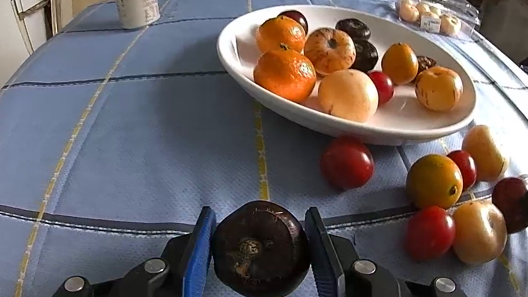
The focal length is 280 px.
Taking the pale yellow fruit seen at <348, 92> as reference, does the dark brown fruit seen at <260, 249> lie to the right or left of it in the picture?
left

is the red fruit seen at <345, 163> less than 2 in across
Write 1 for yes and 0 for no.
1

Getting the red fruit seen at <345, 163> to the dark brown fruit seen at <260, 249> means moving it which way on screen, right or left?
left

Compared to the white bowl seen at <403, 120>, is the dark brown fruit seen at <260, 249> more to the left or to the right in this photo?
left

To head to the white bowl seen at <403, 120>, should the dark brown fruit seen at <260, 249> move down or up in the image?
up

